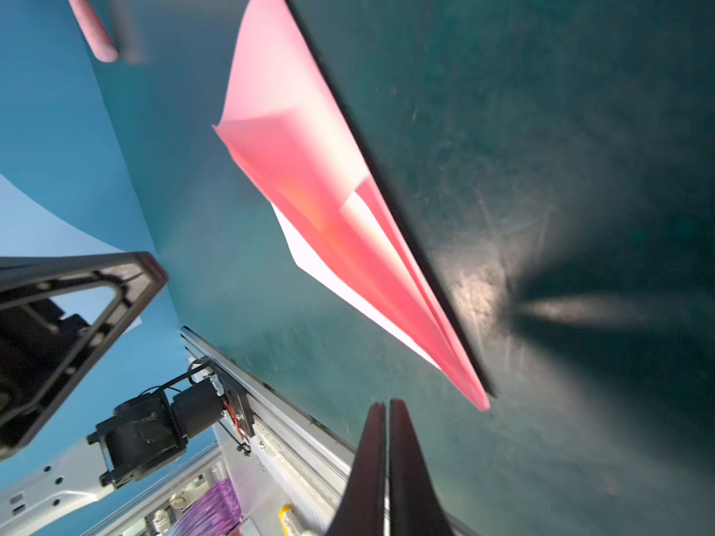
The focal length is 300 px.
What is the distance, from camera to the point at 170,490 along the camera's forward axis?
0.760 metres

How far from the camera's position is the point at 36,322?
0.406 feet

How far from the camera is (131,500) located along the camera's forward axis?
73.8cm

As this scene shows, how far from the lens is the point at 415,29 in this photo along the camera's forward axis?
91 mm

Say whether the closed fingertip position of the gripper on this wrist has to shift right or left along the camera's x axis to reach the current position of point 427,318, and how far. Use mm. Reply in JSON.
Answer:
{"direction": "right", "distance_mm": 23}

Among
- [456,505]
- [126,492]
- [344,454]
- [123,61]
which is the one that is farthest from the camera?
[126,492]

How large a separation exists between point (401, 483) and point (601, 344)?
6.4cm

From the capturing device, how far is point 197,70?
0.227 m

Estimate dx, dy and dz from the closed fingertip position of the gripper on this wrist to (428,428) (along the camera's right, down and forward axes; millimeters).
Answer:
(29, 28, 52)

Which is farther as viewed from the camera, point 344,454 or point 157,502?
point 157,502

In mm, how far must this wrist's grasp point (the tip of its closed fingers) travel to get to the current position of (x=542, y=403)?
56

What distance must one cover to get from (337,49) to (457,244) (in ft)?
0.288

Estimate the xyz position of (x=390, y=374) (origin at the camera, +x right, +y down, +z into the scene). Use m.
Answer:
(0.018, 0.052, 0.160)

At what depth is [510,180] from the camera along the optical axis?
0.275ft

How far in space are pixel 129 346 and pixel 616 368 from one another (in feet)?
2.724

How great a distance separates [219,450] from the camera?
799 mm

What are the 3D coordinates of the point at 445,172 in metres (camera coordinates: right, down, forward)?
(0.030, -0.031, 0.099)

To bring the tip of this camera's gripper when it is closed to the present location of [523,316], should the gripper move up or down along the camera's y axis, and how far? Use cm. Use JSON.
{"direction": "up", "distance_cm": 3.0}

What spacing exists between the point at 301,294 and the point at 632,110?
7.28 inches

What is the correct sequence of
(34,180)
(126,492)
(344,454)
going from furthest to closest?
(126,492), (34,180), (344,454)

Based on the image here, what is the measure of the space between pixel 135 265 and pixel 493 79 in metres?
0.140

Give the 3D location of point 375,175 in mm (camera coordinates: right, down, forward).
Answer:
(8, -37, 123)

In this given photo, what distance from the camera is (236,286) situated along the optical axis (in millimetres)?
314

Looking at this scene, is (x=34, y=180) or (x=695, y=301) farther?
(x=34, y=180)

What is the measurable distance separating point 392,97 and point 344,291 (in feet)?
0.310

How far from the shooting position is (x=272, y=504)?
494mm

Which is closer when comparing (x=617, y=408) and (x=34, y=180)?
(x=617, y=408)
